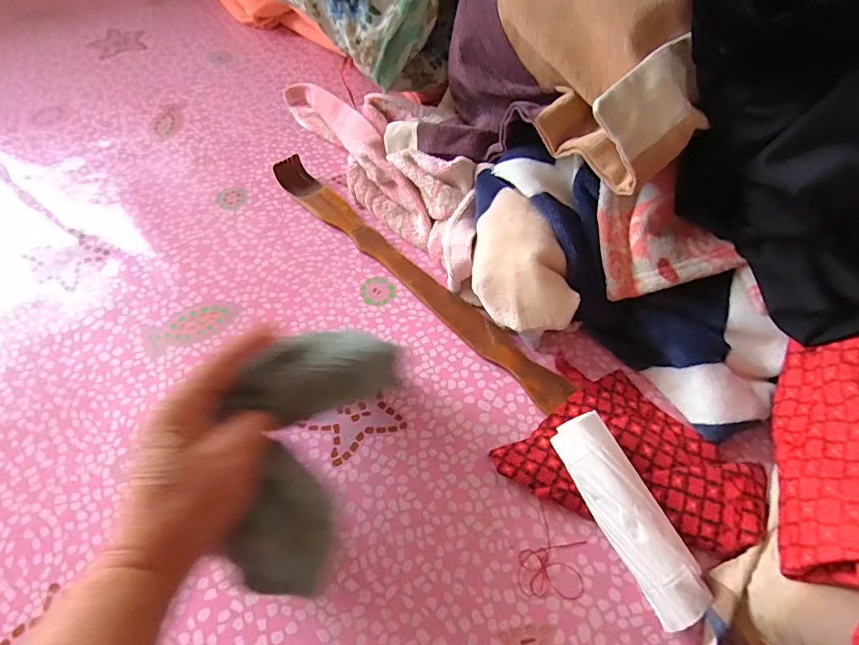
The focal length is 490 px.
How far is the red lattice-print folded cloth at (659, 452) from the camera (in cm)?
35.5
